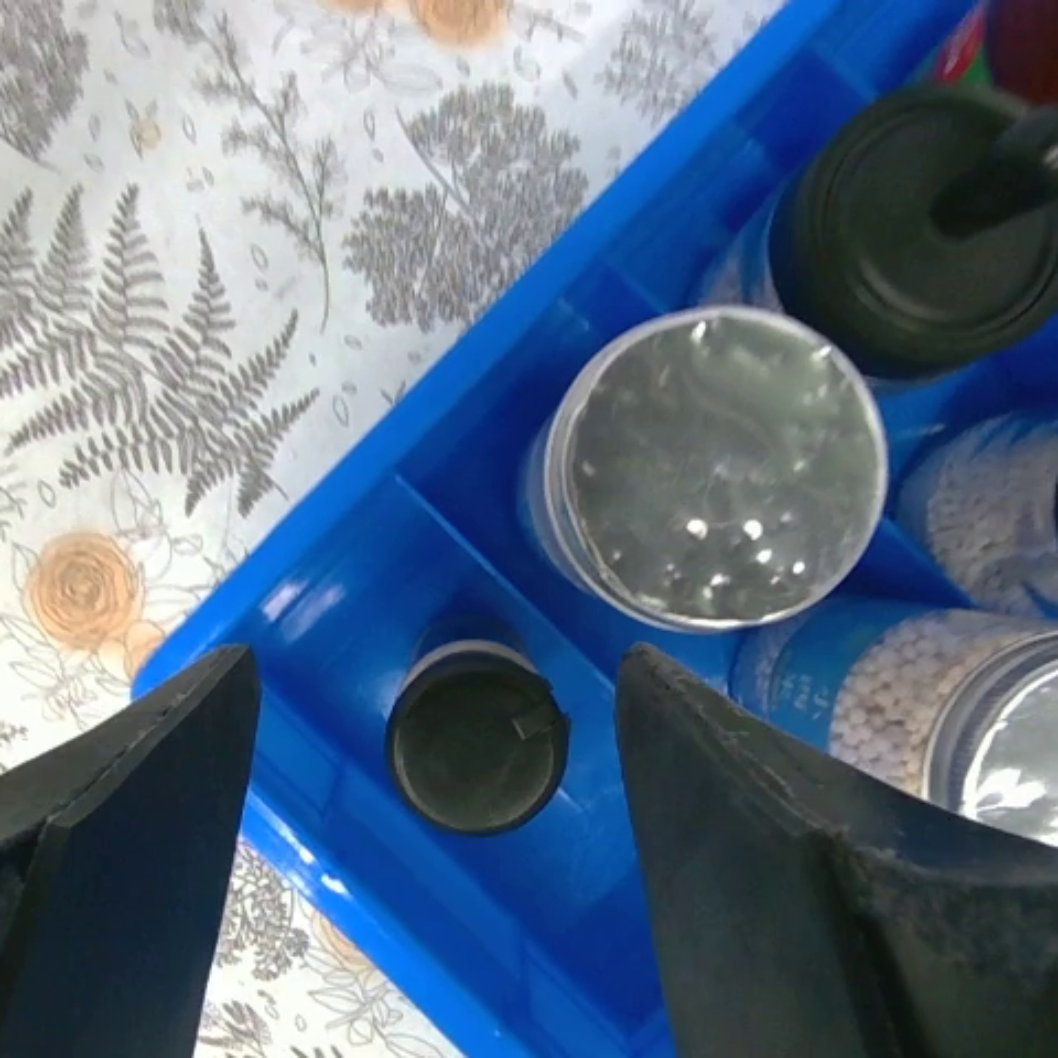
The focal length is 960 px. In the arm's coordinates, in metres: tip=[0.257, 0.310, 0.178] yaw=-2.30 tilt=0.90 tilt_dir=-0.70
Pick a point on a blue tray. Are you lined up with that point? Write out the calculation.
Blue tray: pixel (501, 981)
Spot straight below the gripper: (459, 609)
Offset right in the image ≈ 0.013 m
Offset up in the image ≈ -0.101 m
Image right, in the arm's axes = (cos(yaw), sin(yaw)) = (cos(-2.30), sin(-2.30)) = (-0.666, -0.746)
Image up, in the arm's axes = (-sin(yaw), cos(yaw)) = (0.746, -0.666)
Move = offset right × image right + offset up × image up = 0.013 × (-0.666, -0.746) + (-0.101) × (0.746, -0.666) = (-0.084, 0.058) m
New position = tip + move = (0.257, 0.310) + (-0.084, 0.058) = (0.173, 0.368) m
Distance to move = √((-0.084)² + 0.058²) = 0.102 m
Lined up (within 0.02 m)? 0.102 ≥ 0.02, so no
